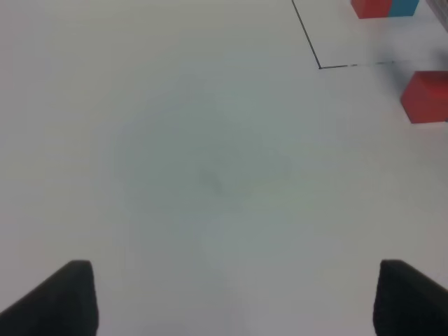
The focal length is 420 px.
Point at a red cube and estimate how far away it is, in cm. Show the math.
Position in the image: (426, 97)
Opposite edges: (424, 71), (424, 122)
Apparent span = 122 - 71 = 51 px
Actual span ~ 5.6 cm
Depth = focal length * actual span / apparent span = 420 * 5.6 / 51 = 46.1 cm
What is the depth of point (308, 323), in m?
0.345
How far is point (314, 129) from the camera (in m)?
0.472
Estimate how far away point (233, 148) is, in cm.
45.6
